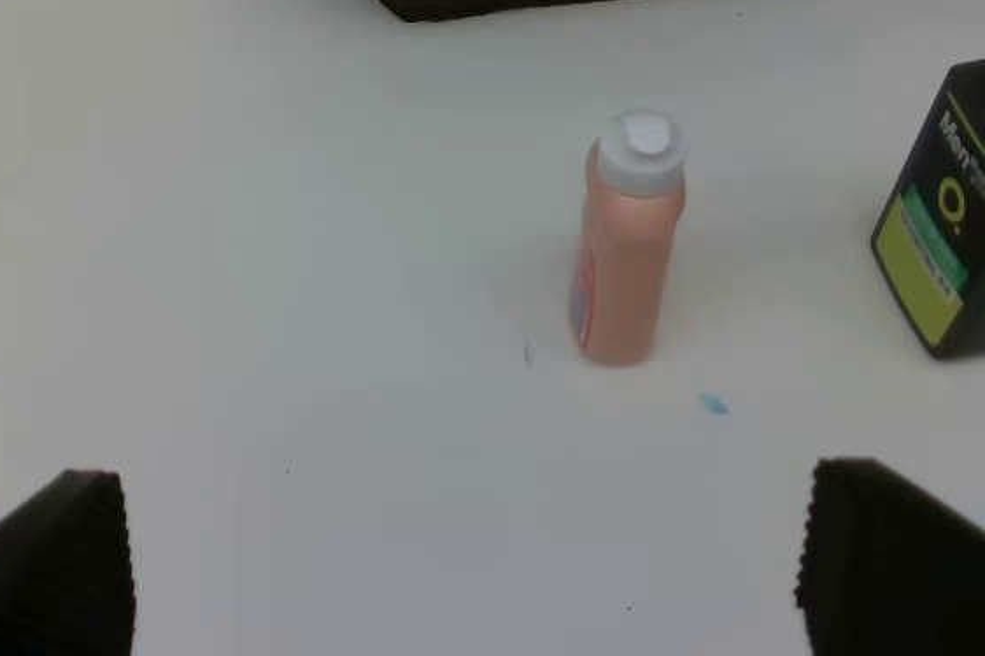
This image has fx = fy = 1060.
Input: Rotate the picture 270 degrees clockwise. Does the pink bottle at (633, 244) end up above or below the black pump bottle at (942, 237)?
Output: below
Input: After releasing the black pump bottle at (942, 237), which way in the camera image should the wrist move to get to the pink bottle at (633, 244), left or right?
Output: left
